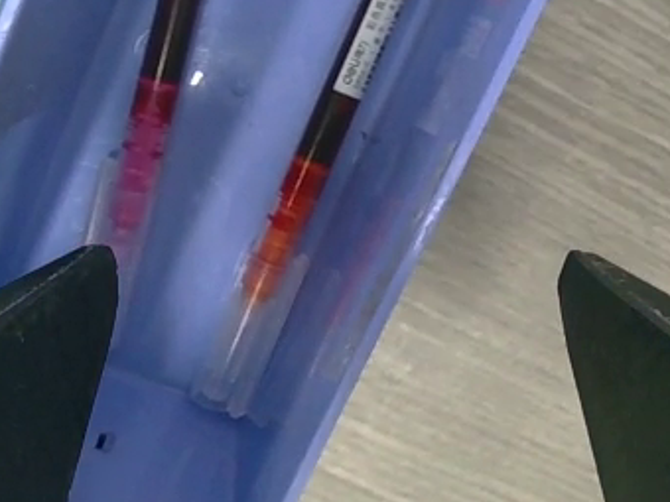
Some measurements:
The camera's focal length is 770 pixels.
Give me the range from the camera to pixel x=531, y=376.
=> 0.213 metres
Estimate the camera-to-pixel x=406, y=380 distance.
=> 0.211 metres
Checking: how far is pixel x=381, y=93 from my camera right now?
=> 0.187 metres
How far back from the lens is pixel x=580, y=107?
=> 0.193 metres
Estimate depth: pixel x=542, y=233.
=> 0.202 metres
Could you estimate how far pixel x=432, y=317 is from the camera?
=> 0.206 metres
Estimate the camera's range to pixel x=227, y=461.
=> 0.184 metres
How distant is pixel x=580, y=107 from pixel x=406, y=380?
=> 0.085 metres
